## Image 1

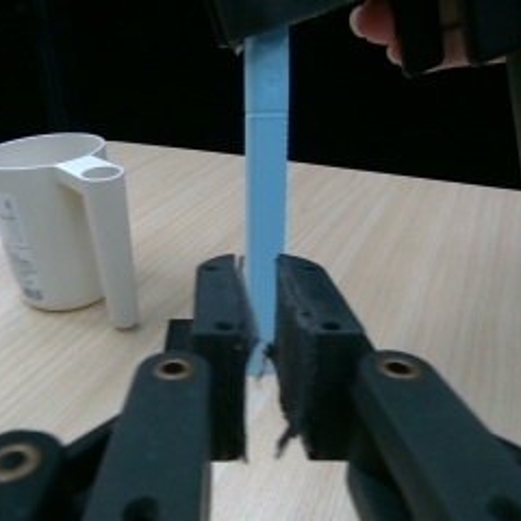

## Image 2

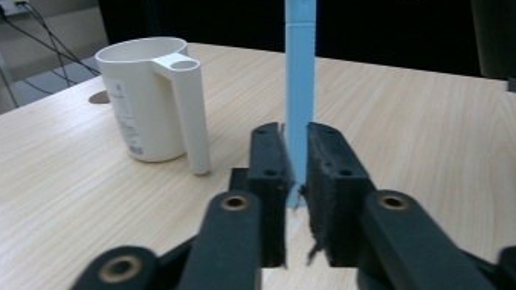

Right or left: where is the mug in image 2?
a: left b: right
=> a
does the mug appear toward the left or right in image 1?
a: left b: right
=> a
